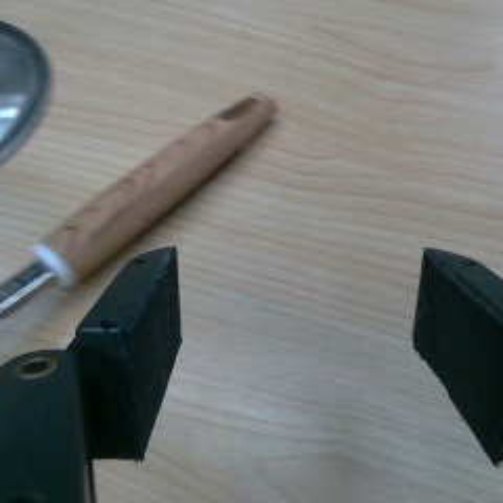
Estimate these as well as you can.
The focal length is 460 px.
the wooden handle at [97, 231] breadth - 0.8 in
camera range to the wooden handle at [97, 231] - 6.3 in
